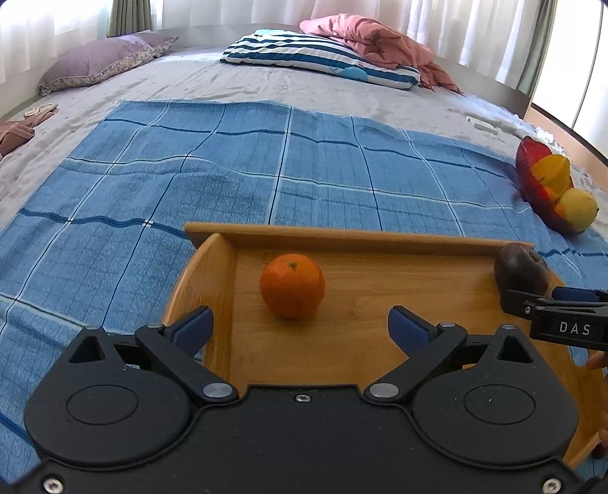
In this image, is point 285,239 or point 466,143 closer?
point 285,239

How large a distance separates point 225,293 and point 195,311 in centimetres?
6.5

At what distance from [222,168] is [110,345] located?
0.249 meters

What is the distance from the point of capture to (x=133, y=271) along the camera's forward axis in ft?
0.628

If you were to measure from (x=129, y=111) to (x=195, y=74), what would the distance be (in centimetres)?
41.0

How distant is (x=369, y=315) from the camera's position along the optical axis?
0.194 meters

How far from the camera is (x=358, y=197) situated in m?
0.306

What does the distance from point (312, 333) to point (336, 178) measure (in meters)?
0.200

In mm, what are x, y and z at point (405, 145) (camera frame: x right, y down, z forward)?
(170, -155, 429)

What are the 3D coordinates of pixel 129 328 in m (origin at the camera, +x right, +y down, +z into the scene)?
(-0.116, 0.060, 0.158)

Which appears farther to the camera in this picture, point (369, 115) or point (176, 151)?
point (369, 115)

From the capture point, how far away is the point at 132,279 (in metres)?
0.186

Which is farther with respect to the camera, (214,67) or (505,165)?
(214,67)

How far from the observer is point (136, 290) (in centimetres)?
18.0

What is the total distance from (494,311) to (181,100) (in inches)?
21.38

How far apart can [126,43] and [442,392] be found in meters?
1.384

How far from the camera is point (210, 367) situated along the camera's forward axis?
0.144 meters

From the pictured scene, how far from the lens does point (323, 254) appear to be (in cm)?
22.8

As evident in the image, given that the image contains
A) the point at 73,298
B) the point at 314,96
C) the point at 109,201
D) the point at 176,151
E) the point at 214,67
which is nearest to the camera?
the point at 73,298

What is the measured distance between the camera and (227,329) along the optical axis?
0.171 meters

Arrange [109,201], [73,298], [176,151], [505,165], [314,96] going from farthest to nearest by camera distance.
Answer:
[314,96] > [505,165] > [176,151] > [109,201] > [73,298]

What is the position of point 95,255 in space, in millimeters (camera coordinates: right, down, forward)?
(-177, 14, 197)

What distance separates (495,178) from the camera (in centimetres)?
41.8
